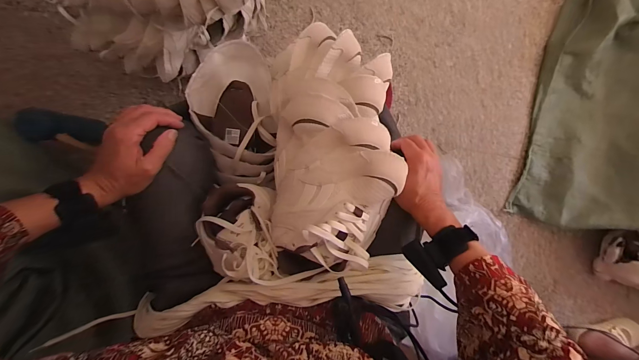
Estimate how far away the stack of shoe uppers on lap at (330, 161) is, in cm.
40.8
